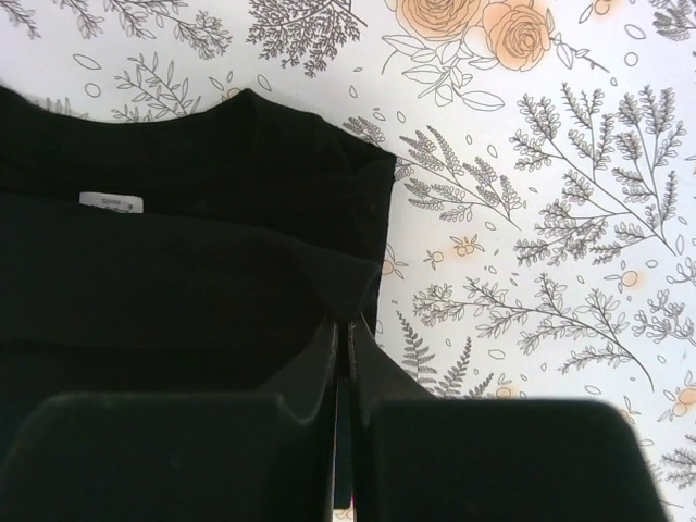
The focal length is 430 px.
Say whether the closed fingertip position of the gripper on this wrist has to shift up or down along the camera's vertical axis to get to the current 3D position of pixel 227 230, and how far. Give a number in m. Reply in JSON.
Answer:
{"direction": "up", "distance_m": 0.035}

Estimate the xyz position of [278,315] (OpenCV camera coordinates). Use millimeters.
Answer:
(-31, 22, 189)

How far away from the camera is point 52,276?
0.186 meters

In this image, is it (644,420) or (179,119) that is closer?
(179,119)

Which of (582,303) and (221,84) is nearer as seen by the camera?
(221,84)

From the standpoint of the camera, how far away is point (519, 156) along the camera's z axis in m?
0.207

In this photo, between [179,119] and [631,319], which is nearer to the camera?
[179,119]

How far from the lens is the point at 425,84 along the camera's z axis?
0.638 feet

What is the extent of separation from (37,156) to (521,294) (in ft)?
0.797

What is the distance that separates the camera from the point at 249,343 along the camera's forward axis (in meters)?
0.192

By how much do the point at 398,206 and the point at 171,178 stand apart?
4.21 inches

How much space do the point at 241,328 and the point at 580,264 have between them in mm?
178

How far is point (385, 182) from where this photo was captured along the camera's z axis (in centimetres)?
19.8

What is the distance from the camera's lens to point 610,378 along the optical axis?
250 mm

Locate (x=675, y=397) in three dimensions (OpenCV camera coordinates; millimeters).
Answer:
(199, 80, 257)

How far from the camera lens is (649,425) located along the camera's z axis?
26.2 cm

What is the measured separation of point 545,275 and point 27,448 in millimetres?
235

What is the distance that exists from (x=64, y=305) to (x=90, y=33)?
0.388ft

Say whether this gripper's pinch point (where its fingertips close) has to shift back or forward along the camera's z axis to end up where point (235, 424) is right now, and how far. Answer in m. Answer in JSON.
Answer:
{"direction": "back", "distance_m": 0.117}

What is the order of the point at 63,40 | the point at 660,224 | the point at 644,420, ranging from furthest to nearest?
the point at 644,420
the point at 660,224
the point at 63,40

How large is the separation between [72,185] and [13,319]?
65 mm

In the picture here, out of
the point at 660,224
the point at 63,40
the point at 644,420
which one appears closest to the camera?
the point at 63,40

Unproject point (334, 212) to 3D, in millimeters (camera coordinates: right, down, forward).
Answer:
(-6, -24, 194)

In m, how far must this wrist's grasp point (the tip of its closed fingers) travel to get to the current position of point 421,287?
0.086

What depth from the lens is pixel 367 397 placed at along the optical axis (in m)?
0.077

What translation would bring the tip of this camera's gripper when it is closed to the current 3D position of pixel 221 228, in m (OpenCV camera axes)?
(-0.054, -0.035, 0.037)

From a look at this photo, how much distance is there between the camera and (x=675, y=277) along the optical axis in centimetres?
23.3
